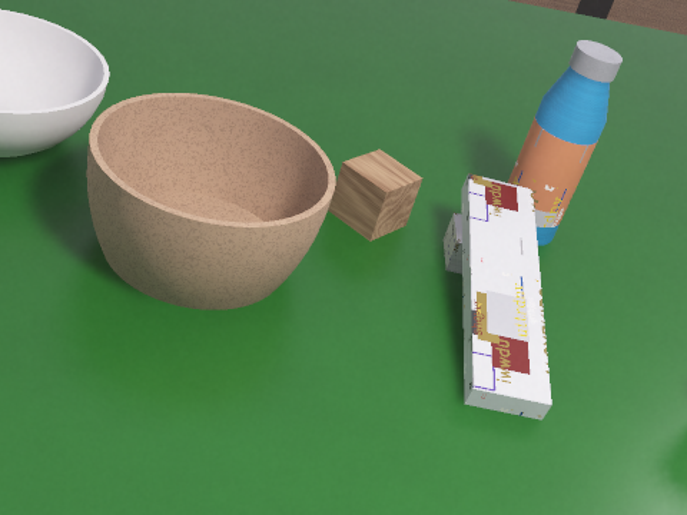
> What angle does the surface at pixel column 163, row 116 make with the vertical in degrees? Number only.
3
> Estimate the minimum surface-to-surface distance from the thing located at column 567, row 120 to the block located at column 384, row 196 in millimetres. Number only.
70
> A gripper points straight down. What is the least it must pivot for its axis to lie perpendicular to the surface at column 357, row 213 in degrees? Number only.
90
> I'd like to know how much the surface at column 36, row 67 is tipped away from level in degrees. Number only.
57
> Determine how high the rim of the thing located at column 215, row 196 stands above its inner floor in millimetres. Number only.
58
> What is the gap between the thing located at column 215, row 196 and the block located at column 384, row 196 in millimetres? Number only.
41
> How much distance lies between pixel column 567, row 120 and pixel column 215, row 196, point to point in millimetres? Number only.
220
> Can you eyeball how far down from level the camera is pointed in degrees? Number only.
34
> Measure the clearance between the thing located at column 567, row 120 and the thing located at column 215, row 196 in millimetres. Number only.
152
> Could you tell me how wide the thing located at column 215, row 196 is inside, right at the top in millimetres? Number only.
121
